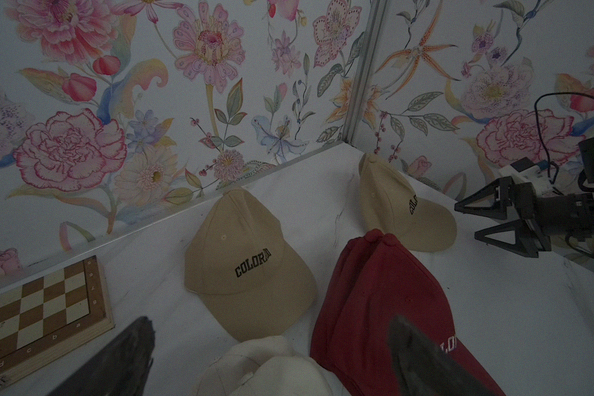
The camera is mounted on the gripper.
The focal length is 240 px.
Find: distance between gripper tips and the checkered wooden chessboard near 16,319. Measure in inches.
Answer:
16.5 inches
